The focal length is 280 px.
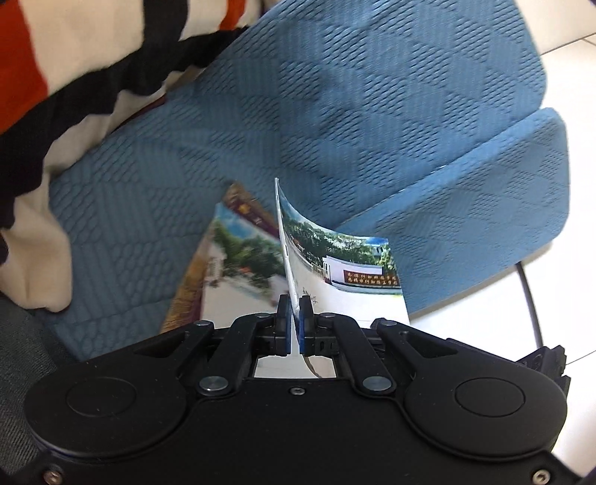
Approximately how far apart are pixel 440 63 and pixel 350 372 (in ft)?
1.35

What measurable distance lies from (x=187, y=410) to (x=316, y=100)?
0.40 m

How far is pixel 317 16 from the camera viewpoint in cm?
27.7

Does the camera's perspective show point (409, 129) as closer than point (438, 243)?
Yes

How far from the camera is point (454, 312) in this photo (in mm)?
678

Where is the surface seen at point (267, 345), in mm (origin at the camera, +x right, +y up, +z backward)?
(-11, -40, -99)

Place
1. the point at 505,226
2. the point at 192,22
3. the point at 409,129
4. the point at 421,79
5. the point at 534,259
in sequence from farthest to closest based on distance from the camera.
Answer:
the point at 534,259 > the point at 505,226 > the point at 409,129 > the point at 421,79 > the point at 192,22

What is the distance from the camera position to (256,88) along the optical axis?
35.7 cm

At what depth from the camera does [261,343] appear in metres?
0.10

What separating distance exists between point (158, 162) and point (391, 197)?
13.99 inches

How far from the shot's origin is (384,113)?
36.6cm

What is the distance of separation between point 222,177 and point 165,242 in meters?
0.13

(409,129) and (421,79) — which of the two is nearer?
(421,79)

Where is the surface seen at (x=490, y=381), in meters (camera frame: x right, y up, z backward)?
(0.050, -0.036, -0.051)

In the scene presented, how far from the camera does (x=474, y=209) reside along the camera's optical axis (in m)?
0.43

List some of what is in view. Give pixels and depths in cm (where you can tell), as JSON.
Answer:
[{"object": "blue sofa arm cushion", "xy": [484, 209], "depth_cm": 42.5}, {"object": "blue sofa seat", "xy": [130, 209], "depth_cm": 23.8}, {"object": "thin booklet", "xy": [335, 257]}]

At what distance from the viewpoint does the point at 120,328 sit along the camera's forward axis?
0.644ft

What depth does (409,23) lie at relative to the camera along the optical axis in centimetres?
26.9
